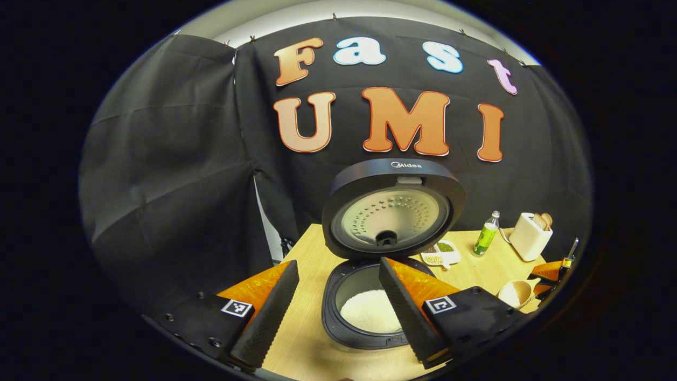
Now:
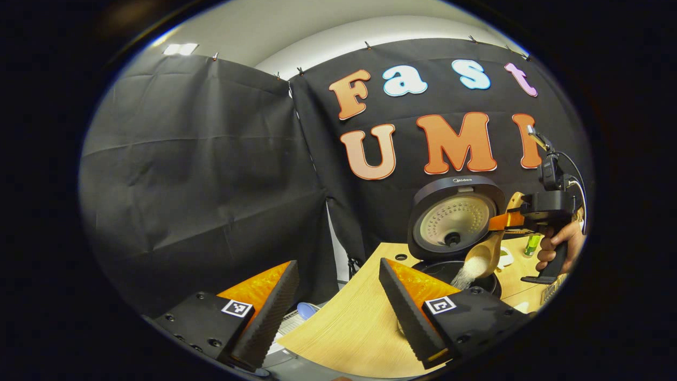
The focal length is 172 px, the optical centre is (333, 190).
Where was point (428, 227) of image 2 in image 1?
[354, 222]
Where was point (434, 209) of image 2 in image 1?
[362, 202]
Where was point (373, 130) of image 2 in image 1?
[310, 98]
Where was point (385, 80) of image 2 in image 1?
[338, 48]
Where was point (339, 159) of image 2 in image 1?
[271, 128]
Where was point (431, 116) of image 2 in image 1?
[381, 88]
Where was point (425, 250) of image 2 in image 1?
[347, 248]
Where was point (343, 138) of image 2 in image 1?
[276, 105]
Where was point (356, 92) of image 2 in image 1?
[301, 58]
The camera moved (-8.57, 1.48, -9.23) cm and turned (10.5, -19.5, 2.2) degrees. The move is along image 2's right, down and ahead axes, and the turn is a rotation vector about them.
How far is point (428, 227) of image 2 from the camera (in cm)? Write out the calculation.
Same point in image 1: (354, 222)
Lens distortion: too large to triangulate
Estimated depth ≈ 33.6 cm
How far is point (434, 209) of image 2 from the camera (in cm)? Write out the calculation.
Same point in image 1: (362, 202)
Lens distortion: too large to triangulate
Estimated depth ≈ 30.4 cm
